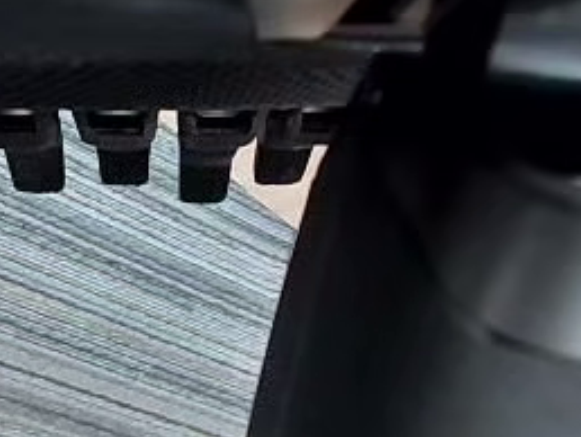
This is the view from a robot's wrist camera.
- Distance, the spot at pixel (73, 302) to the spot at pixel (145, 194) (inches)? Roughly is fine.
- Around 5 in.
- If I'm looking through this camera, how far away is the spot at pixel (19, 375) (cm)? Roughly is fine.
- Maybe 47 cm.
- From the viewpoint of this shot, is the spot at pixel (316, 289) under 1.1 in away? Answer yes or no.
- No.
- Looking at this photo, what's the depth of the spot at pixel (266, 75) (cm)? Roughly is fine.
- Close to 7 cm.
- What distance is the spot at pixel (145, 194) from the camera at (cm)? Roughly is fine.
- Somewhere near 57 cm.
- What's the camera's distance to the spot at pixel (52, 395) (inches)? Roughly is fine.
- Approximately 19 in.
